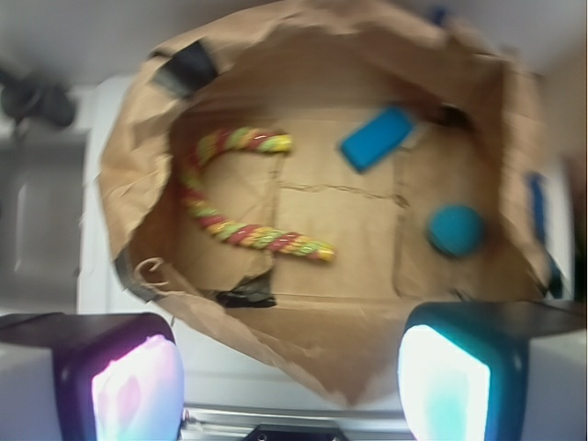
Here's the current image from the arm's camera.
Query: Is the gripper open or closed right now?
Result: The gripper is open.
Query: What distance is there between the blue ball at x=457, y=231 and the blue block at x=377, y=138?
Result: 3.8 inches
Query: The blue ball at x=457, y=231 — depth?
Result: 8.9 inches
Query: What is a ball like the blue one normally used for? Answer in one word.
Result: Play
Query: Is the spot at x=211, y=66 nearer the camera than the blue block at x=377, y=138, or is it the reverse?
Result: the spot at x=211, y=66
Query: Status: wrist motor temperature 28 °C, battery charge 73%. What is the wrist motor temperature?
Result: 28 °C
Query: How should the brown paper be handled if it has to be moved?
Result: Hold it gently so that it doesn't tear.
